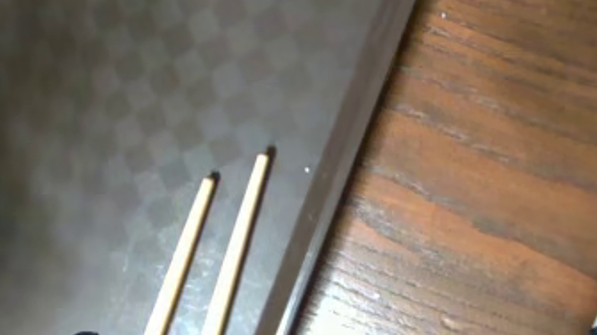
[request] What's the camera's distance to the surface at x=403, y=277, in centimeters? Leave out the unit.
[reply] 22.0
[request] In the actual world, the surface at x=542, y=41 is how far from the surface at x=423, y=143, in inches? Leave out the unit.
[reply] 2.2
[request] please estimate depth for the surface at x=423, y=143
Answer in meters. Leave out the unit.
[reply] 0.215
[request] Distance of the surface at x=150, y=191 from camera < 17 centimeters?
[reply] no
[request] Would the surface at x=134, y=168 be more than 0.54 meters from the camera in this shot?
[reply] no
